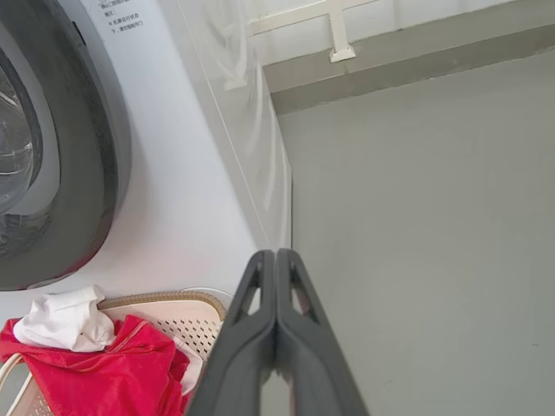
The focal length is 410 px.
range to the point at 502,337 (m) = 0.531
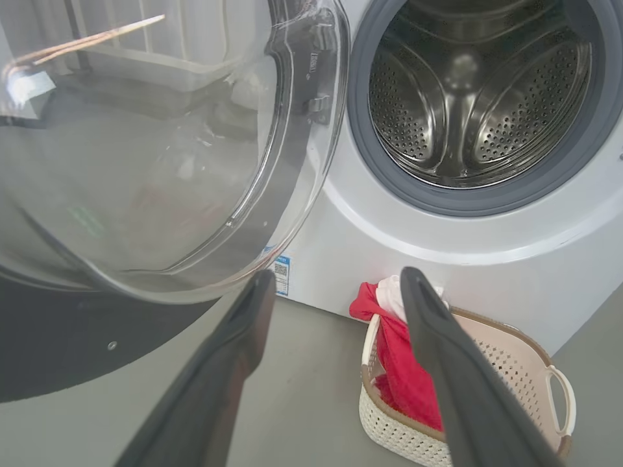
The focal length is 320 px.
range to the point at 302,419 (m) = 0.490
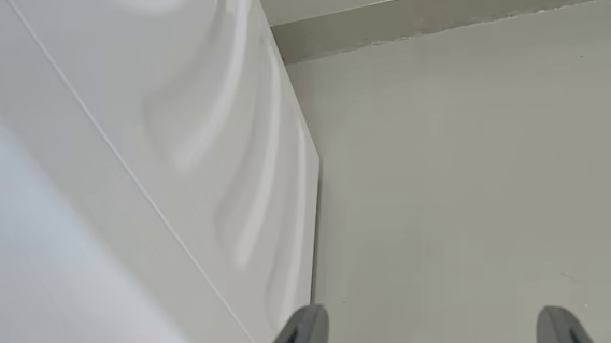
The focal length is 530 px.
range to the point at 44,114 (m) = 0.274
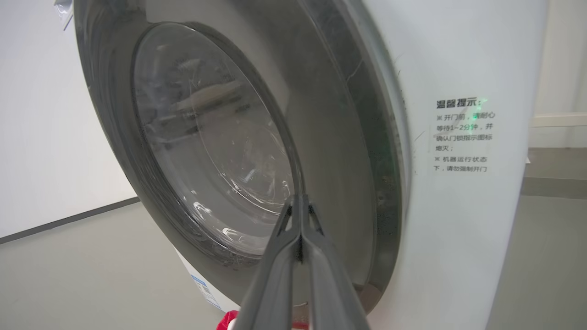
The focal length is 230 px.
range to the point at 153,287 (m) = 0.803
